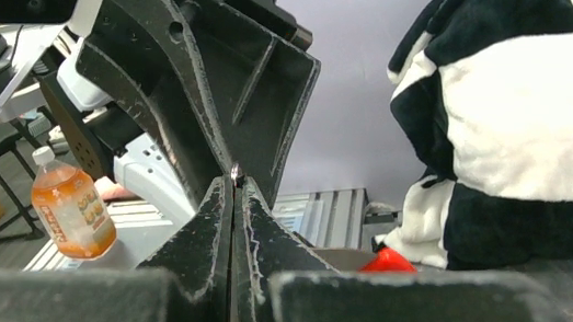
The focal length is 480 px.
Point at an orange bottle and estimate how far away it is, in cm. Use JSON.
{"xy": [69, 207], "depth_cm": 74.8}
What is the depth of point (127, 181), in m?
0.507
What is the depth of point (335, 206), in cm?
73.9
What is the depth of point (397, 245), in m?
0.595
